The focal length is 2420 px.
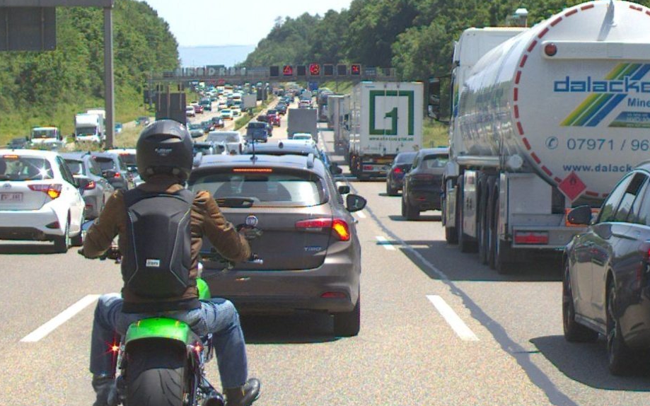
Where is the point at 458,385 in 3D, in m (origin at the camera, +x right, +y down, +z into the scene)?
(0.87, 1.19, 15.88)

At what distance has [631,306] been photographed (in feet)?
54.4

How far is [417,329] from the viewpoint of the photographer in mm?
20769

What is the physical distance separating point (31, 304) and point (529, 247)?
8154 millimetres

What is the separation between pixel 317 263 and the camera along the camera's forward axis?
18.9 m

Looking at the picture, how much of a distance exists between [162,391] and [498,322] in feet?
37.2

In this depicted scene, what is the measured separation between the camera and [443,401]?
1494 cm

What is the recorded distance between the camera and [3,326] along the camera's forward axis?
20608mm

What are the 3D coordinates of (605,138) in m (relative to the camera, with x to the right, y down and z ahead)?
(3.34, -0.76, 28.80)

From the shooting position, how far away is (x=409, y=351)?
1863cm

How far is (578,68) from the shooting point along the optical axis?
2883cm

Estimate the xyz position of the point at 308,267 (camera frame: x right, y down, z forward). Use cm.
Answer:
(-13, 50, 1898)

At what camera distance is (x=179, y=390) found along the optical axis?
34.2 ft

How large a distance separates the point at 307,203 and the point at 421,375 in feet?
9.13

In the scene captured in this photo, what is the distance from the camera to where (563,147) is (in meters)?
28.9
